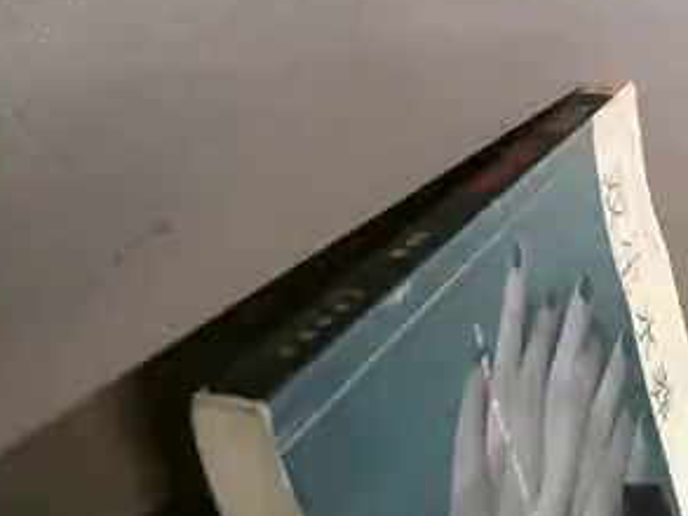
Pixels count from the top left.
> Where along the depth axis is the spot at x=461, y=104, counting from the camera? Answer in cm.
about 23.3 cm
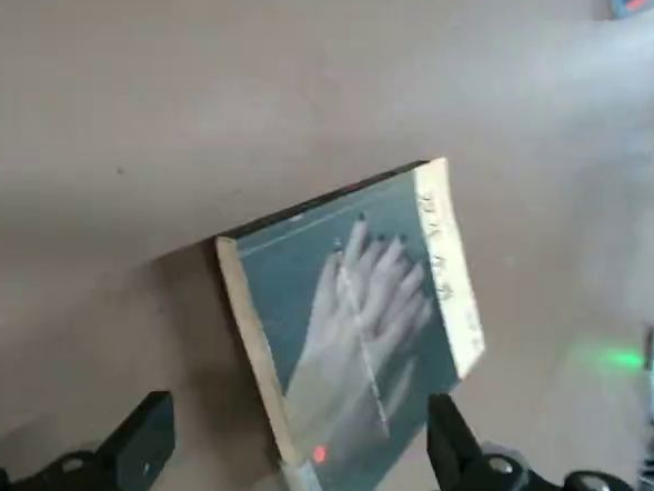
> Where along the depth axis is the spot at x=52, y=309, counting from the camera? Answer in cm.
about 15.9 cm
